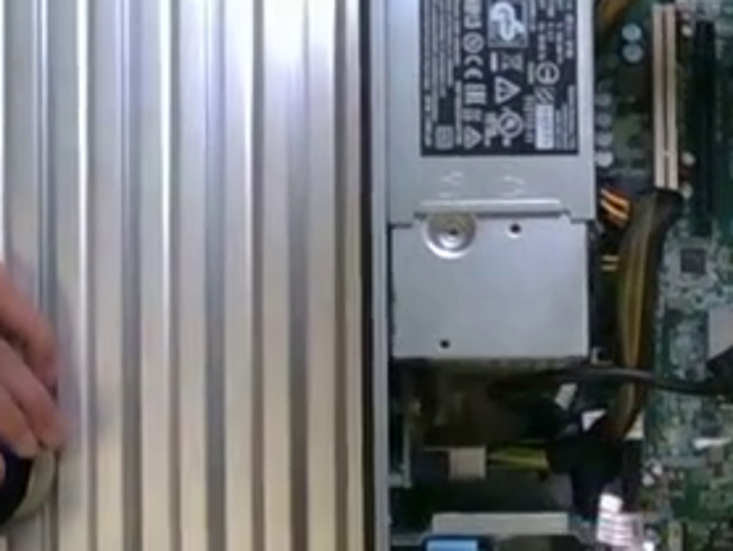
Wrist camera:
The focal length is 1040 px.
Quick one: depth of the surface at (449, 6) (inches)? 13.6 in or so.
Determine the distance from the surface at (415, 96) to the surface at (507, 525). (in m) Looks like 0.142 m.
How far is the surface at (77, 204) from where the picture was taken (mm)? Maybe 538 mm.
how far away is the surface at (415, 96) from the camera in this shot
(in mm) 343 mm from the camera.
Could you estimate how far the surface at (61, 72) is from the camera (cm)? The surface at (61, 72) sits about 54.7 cm away.
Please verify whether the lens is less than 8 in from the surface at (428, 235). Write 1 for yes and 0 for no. 0
